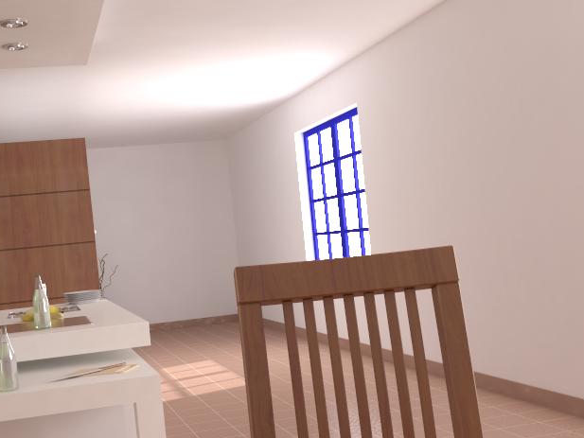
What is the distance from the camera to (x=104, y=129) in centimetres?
939

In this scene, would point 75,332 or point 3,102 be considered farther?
point 3,102

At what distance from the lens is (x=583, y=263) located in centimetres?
439

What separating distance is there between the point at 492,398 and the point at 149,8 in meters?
3.09

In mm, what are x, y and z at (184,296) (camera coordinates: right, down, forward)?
(-1461, 1051, 11271)

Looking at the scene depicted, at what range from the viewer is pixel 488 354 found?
535cm

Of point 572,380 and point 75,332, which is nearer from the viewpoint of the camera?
point 75,332

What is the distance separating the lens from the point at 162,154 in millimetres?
11277

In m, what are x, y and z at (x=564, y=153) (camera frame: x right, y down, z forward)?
(1.41, -0.33, 4.47)

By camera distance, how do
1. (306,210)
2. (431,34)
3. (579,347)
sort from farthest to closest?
(306,210) → (431,34) → (579,347)

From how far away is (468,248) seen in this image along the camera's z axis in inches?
216

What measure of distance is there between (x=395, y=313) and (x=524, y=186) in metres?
3.77

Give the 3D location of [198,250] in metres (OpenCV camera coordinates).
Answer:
(-1.28, 0.43, 11.37)

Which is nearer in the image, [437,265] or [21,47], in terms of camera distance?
[437,265]

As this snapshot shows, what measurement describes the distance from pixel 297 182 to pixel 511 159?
397cm

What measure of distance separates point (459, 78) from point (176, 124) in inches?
190

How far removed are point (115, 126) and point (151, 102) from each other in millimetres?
1385

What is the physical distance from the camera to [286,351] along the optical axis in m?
7.99

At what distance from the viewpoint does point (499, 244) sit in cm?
513

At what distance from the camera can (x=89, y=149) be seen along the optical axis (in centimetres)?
1099

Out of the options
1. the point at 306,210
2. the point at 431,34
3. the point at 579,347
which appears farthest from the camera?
the point at 306,210

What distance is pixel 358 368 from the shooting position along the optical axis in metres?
1.24

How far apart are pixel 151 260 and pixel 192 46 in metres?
5.61
